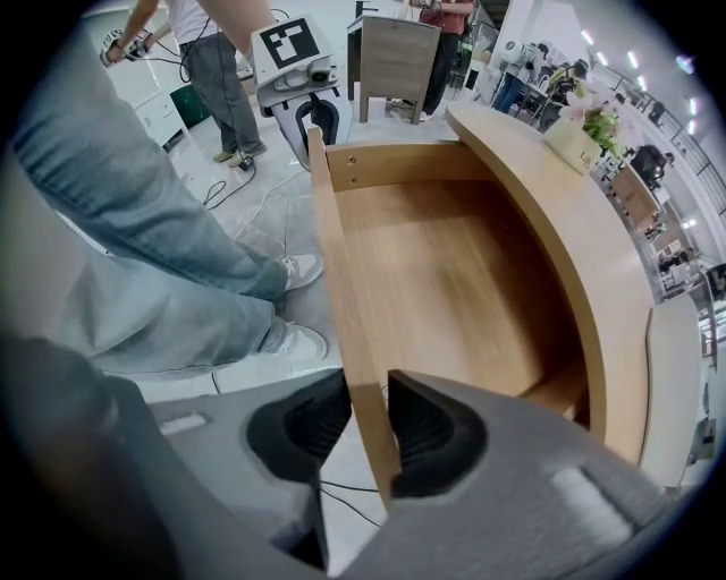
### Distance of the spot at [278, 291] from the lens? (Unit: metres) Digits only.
0.480

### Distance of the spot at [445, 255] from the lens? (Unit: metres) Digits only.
0.170

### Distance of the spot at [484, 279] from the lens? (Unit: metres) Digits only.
0.159

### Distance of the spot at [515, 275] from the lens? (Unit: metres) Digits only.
0.159

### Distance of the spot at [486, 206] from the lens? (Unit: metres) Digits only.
0.193

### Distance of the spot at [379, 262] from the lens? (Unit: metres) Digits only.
0.167

